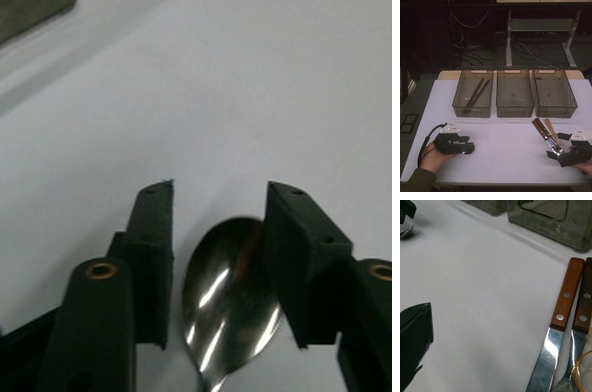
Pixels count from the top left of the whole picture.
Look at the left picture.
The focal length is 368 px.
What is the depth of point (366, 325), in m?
0.06
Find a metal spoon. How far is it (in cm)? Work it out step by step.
Position in the image: (227, 313)
Endpoints: (212, 229), (242, 366)
Size in the image = sqrt((242 - 212)^2 + (366 - 229)^2) = 140 px
True size: about 4.2 cm
Depth = focal length * true size / size in the image = 368 * 4.2 / 140 = 11.0 cm
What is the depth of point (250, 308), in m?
0.11
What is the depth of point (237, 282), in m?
0.11
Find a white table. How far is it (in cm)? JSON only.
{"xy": [377, 88], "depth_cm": 19.4}
